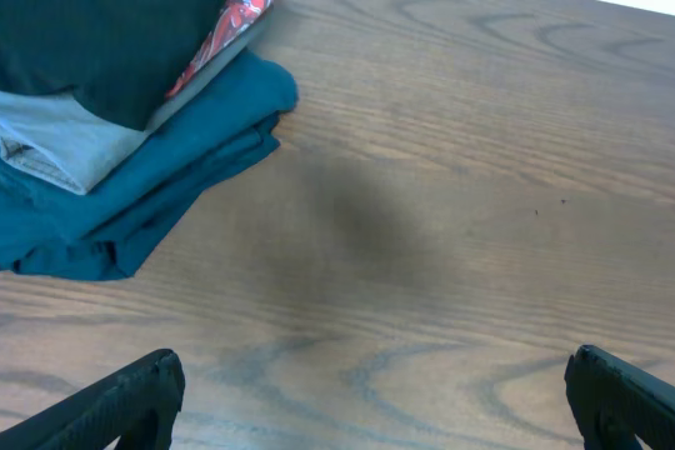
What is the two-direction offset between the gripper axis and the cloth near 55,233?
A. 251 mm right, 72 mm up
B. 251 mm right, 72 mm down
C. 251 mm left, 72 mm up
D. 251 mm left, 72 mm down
D
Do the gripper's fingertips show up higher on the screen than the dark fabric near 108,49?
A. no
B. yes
A
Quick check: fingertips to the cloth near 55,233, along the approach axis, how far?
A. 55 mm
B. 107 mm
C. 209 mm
C
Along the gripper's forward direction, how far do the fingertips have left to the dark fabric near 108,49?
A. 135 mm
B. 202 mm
B
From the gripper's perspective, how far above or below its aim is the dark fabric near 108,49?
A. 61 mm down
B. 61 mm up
B
